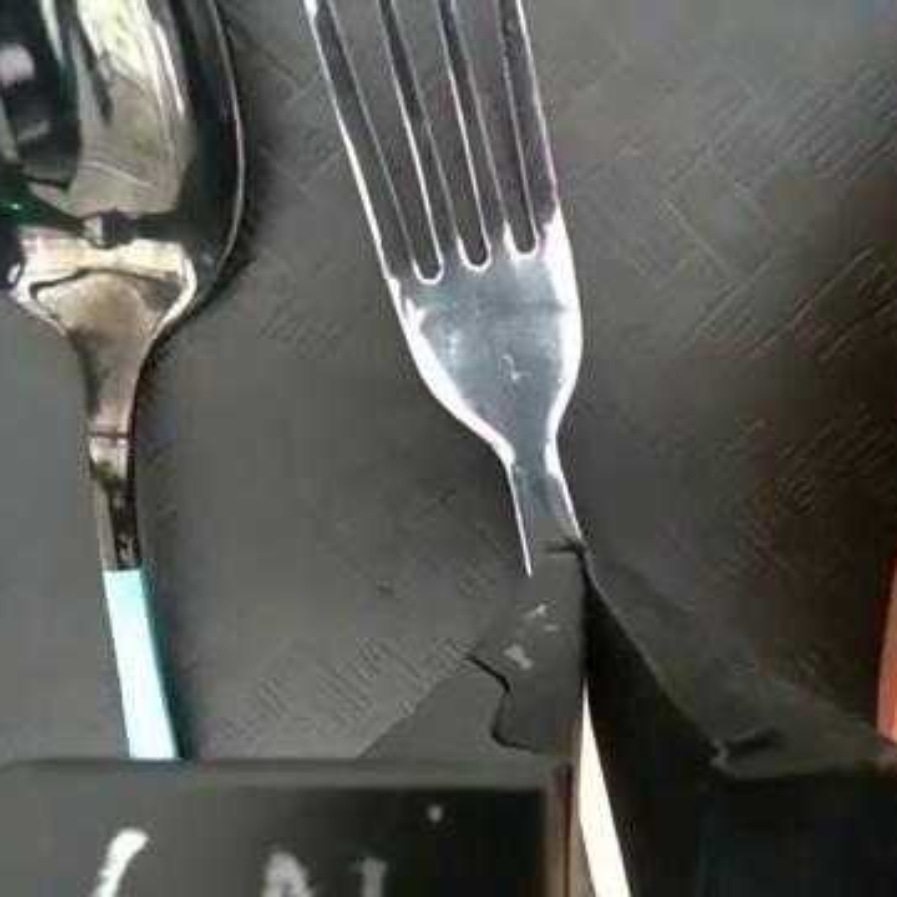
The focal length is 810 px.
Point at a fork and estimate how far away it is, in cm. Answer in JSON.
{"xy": [482, 285], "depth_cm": 10.5}
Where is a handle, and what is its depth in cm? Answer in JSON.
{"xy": [143, 698], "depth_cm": 11.5}
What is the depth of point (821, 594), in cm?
11.9
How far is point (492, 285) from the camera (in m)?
0.105
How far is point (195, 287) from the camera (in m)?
0.102
